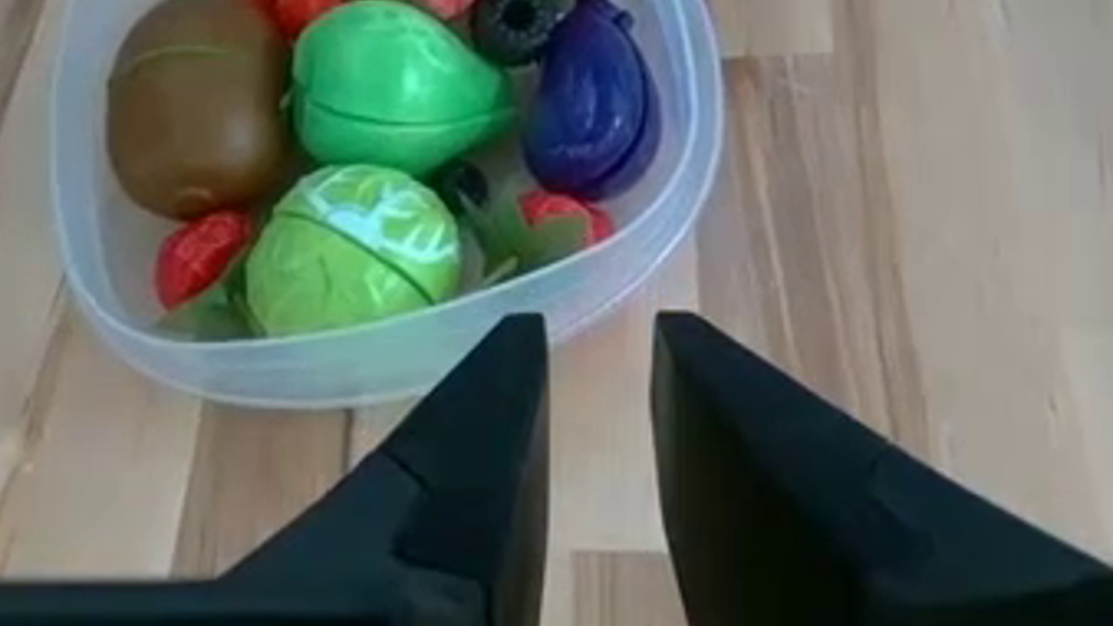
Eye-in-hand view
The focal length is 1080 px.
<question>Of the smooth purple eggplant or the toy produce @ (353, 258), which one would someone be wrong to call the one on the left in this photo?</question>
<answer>The smooth purple eggplant</answer>
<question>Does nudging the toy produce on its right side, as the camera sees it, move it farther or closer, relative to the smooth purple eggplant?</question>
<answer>Farther</answer>
